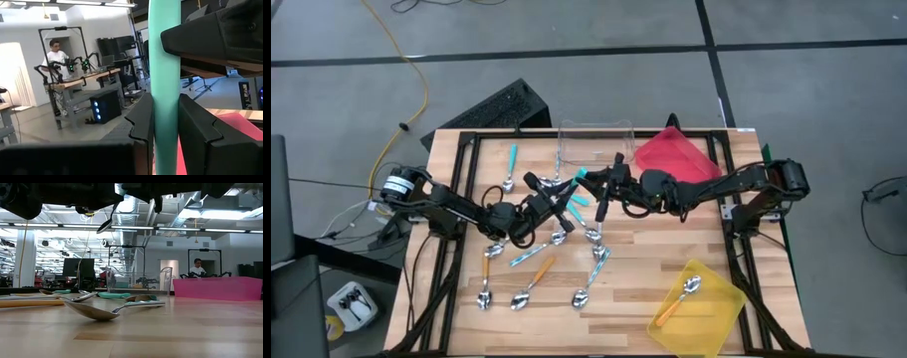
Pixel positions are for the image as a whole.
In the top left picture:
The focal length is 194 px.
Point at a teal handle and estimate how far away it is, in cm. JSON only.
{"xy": [164, 62], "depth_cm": 9.9}
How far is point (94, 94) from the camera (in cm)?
341.0
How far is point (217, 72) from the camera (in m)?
0.140
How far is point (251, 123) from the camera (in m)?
0.477
